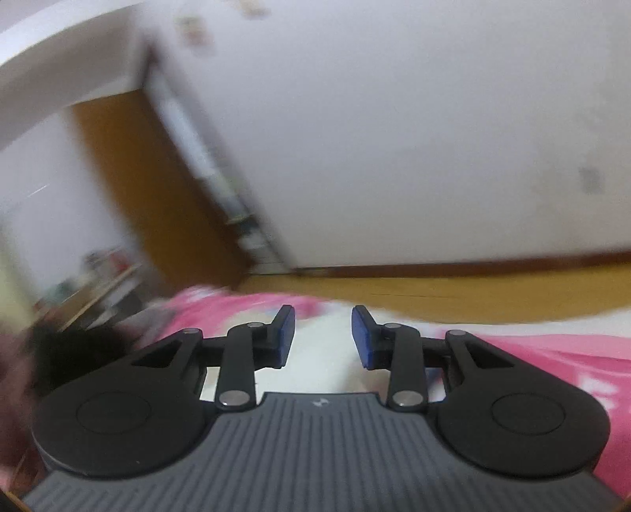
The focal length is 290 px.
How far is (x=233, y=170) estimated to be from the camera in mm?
1800

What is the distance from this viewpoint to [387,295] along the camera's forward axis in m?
1.362

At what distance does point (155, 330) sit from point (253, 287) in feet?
5.236

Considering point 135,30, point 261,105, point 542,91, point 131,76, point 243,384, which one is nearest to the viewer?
point 243,384

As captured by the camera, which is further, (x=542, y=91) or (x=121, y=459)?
(x=542, y=91)

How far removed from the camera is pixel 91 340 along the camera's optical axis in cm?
46.6

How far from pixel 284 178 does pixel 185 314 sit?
951 mm

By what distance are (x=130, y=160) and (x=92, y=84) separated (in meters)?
1.014

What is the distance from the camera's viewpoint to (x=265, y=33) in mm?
1004

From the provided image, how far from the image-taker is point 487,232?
3.229 feet

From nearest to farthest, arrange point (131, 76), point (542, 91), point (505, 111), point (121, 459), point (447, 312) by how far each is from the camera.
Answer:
point (121, 459) → point (542, 91) → point (505, 111) → point (447, 312) → point (131, 76)

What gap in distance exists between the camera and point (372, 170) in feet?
3.811

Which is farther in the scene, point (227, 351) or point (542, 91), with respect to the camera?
point (542, 91)

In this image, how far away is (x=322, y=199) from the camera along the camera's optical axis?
1.455 m

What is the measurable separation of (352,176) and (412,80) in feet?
1.684

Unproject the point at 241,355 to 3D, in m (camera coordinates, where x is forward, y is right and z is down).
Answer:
(0.076, -0.022, 0.031)

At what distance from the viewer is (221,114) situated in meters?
1.525

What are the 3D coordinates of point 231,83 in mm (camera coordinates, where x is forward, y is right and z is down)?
(1311, -461, -833)

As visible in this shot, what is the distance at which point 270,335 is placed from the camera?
0.318 ft

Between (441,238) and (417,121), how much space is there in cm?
49.3

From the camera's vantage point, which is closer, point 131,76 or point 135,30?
point 135,30

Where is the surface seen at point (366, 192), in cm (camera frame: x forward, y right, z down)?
(125.5, 19.6, -22.4)

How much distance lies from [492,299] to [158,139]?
2561mm
